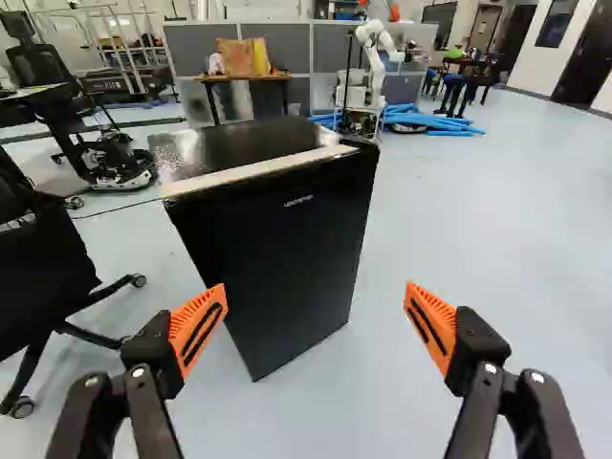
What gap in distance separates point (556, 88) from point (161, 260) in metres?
8.500

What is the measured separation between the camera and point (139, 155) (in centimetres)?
220.6

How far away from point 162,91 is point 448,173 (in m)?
6.930

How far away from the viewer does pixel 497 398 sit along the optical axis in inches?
3.62

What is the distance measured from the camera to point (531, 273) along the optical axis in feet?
4.300

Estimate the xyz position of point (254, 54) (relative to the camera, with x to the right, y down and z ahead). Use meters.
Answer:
(-0.575, -1.768, 2.152)

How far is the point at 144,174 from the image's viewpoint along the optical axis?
2.039 meters

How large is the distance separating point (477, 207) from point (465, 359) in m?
2.128

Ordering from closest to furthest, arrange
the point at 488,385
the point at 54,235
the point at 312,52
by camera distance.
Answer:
the point at 488,385, the point at 54,235, the point at 312,52

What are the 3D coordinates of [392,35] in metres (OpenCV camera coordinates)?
(0.964, -2.528, 2.785)

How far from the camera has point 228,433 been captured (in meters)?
0.759

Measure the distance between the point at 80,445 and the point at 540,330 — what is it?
1.540 m

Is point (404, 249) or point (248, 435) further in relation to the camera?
point (404, 249)

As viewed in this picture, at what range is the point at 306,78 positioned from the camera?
295.9cm

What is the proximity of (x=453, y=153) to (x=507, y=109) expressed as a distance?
335.8 cm

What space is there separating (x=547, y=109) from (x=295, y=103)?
5.500 metres

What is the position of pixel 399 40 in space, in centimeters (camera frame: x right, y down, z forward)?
(107.6, -253.9, 286.6)

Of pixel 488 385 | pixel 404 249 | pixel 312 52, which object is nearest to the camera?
pixel 488 385

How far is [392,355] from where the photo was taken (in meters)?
0.951

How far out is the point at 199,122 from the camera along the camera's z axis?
323.6 cm

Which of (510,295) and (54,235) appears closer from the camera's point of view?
(54,235)

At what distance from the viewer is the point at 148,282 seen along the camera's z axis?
4.066 feet

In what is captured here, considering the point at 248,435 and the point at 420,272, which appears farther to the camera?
the point at 420,272
